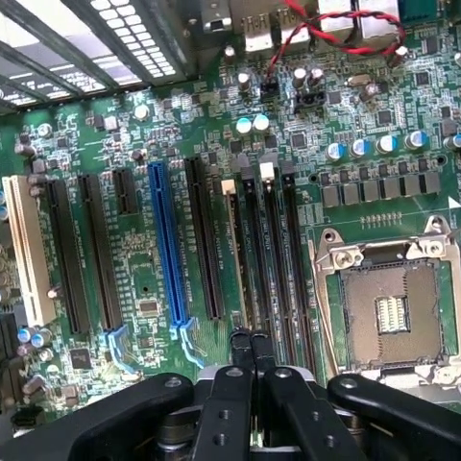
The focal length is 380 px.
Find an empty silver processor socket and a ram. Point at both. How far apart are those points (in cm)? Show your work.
Empty silver processor socket: at (389, 311), depth ≈ 20.6 cm
Ram: at (238, 260), depth ≈ 21.0 cm
Gap across the image ≈ 8.7 cm
Depth gap = 21.0 - 20.6 = 0.4 cm
Distance = √(gap across the image² + depth gap²) = √(8.7² + 0.4²) = 8.7 cm
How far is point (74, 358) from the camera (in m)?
0.229
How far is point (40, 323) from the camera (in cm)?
21.3
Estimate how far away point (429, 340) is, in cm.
20.4
